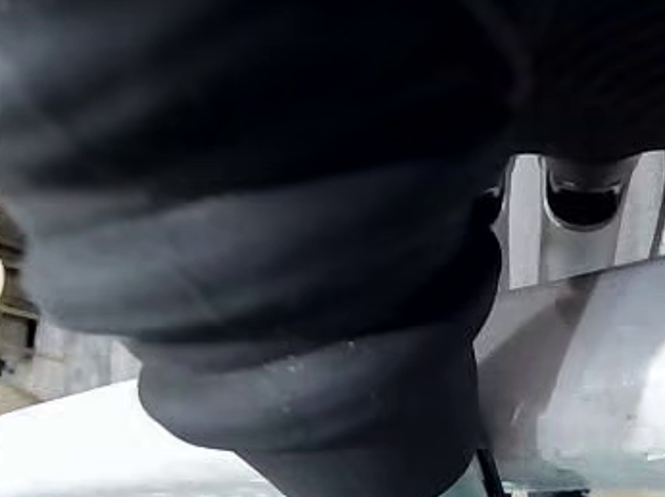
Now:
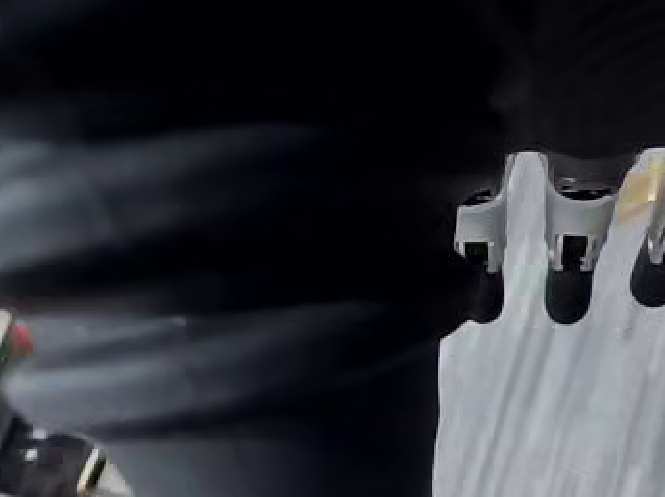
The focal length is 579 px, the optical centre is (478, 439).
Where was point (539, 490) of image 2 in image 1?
hidden
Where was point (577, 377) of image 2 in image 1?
hidden
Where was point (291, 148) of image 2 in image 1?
on the gripper
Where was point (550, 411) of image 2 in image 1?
hidden
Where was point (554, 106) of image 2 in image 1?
on the gripper
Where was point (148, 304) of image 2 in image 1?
on the gripper
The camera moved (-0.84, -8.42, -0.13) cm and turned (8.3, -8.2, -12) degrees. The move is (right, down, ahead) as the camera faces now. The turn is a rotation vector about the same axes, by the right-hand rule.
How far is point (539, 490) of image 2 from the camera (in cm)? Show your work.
Match in image 1: hidden, so can't triangulate
Depth ~ 101.6 cm
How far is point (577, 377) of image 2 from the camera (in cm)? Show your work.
Match in image 1: hidden, so can't triangulate
Depth ~ 105.2 cm
